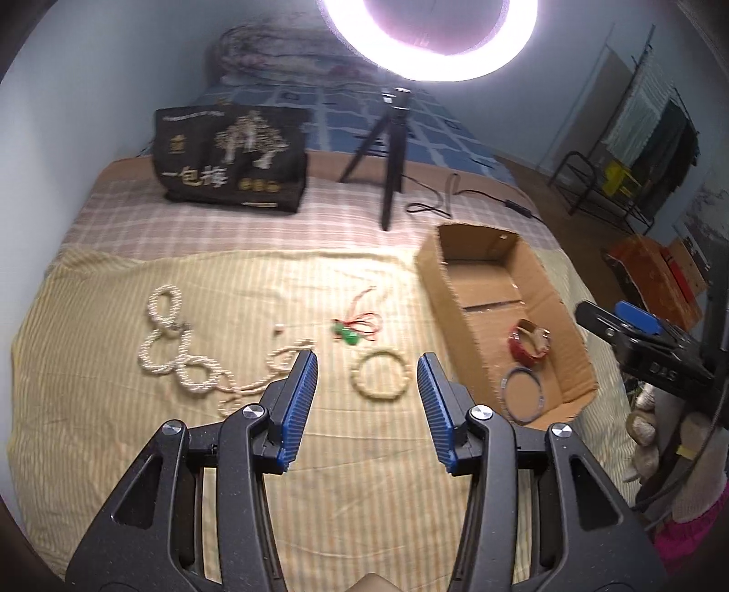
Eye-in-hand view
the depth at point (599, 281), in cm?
112.1 cm
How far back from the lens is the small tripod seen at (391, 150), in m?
0.352 m
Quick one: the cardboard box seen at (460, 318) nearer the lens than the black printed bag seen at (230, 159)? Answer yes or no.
yes
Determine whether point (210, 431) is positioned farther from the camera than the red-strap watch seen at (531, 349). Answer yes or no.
no
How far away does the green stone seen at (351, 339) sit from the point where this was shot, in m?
0.287 m
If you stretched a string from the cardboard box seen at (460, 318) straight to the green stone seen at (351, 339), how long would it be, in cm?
11.2 cm
